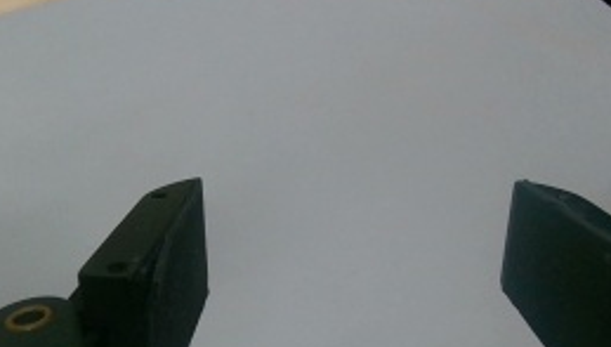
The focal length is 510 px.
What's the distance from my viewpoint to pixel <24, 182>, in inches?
roughly 9.5 inches

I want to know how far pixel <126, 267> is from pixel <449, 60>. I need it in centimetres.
roughly 35.2 centimetres

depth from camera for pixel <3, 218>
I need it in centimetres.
roughly 22.8 centimetres

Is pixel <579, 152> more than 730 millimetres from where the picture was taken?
nope

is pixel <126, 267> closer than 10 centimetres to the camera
yep

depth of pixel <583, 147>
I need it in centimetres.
roughly 36.6 centimetres

